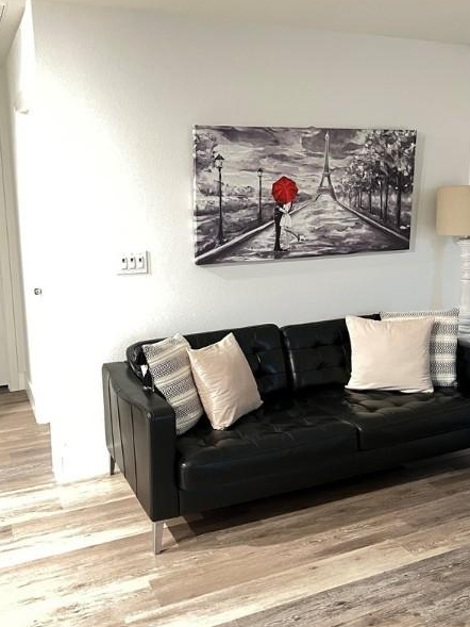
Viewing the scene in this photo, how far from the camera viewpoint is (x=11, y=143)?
14.5ft

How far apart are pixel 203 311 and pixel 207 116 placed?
44.6 inches

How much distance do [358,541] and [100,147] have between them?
2.36 metres

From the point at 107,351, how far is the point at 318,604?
1.71m

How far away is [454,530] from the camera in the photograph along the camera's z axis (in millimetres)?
2881

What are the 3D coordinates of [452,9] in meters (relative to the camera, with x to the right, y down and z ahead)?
(1.19, -1.66, 3.22)

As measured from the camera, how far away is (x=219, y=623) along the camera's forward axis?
2286mm

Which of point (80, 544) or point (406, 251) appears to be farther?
point (406, 251)

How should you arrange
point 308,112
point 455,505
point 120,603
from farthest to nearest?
1. point 308,112
2. point 455,505
3. point 120,603

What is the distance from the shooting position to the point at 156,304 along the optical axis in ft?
11.3

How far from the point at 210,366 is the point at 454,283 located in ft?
7.43

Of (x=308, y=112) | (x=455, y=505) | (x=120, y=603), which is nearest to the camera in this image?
(x=120, y=603)

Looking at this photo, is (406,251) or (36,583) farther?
(406,251)

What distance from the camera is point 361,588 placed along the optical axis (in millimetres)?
2478

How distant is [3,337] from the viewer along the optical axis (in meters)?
4.92

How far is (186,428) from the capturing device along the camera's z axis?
2.93 metres

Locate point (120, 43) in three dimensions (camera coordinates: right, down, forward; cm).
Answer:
(-60, -143, 311)

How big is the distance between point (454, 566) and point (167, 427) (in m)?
1.37

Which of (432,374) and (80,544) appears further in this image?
(432,374)

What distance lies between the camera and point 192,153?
3368mm

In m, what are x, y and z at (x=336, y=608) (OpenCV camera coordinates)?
(0.39, 1.14, 2.36)

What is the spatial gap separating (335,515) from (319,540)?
0.23m

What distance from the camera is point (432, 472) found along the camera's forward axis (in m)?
3.44
